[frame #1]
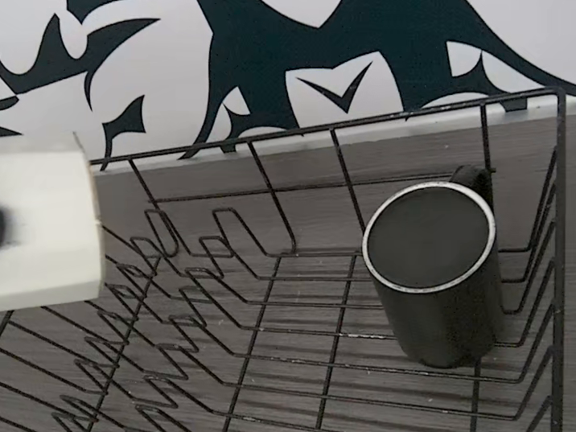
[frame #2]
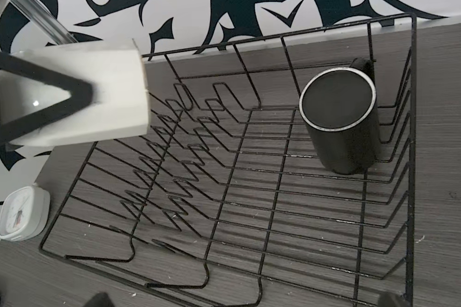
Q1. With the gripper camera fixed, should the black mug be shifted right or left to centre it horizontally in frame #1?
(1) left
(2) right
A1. 1

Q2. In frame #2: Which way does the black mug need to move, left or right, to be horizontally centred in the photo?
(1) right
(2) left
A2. 2

